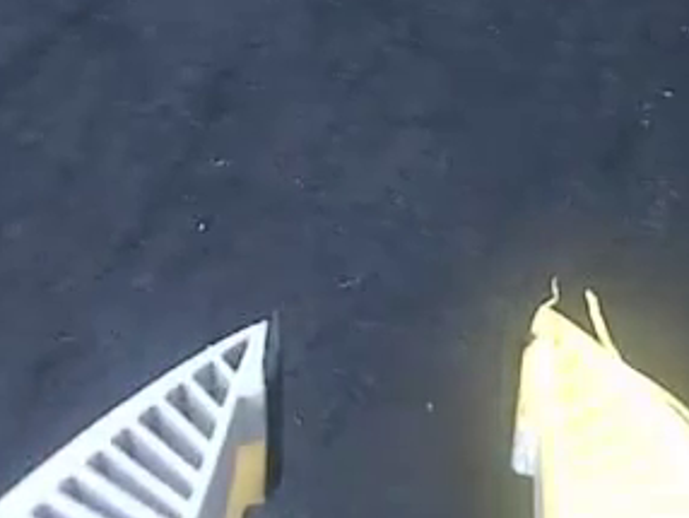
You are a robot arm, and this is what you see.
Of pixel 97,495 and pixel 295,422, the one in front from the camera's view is pixel 97,495.
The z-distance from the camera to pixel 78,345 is 19.8 centimetres.
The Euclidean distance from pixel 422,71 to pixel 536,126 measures 2.5 centimetres.
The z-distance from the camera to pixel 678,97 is 20.6 centimetres.
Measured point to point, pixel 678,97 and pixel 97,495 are 14.5 centimetres apart.
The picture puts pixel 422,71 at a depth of 21.2 centimetres.
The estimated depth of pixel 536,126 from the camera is 20.6 centimetres.
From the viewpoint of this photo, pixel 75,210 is 20.8 centimetres away.
